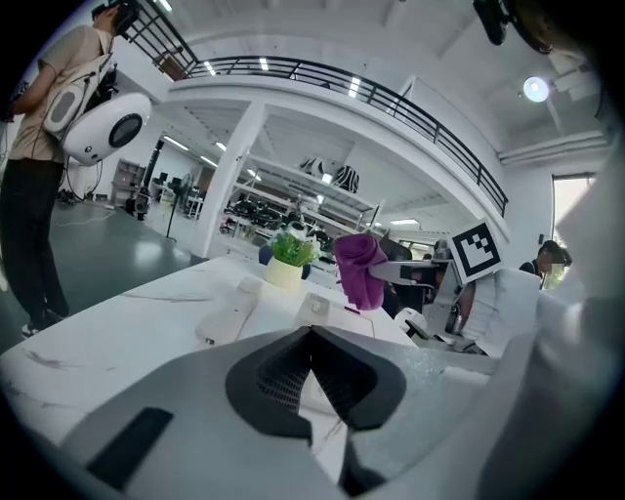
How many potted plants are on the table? There is one potted plant on the table.
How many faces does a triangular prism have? Five faces
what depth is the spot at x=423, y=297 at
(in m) Approximately 0.19 metres
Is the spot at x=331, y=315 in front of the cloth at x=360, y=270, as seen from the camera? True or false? False
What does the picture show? A wide-angle view past a gripper shows a white table with a potted plant and a purple cloth held by another gripper, in a large workshop with people around.
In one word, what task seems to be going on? Wiping
